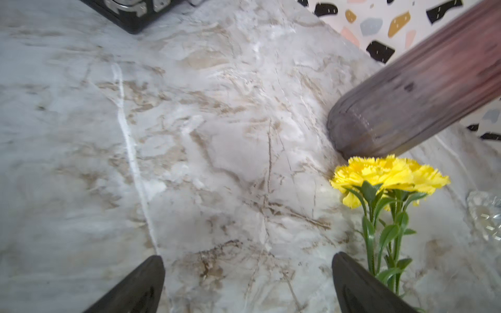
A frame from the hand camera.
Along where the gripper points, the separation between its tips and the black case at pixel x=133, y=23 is 6.7 in.
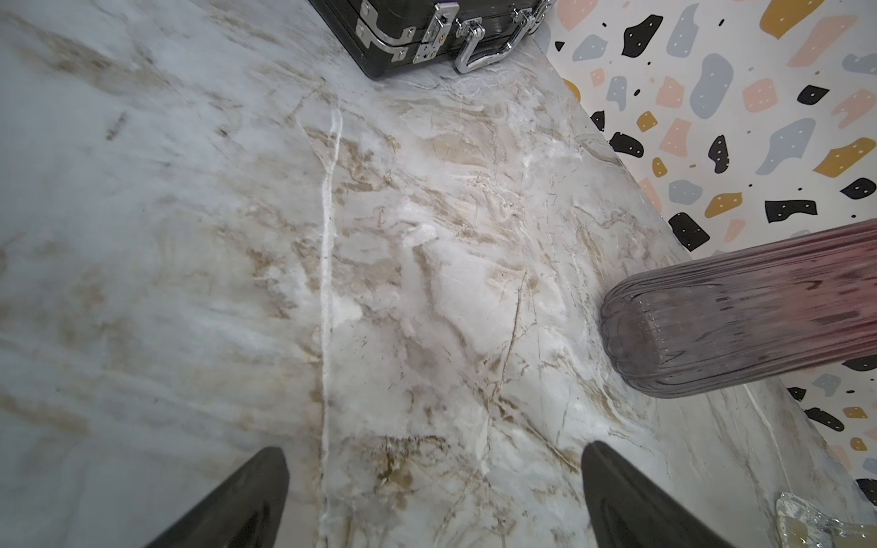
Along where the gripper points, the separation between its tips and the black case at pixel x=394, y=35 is 7.4 in.
